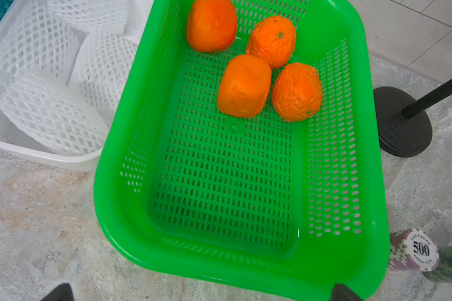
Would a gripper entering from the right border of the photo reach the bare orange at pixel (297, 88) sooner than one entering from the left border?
Yes.

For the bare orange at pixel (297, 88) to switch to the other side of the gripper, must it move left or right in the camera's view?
Left.

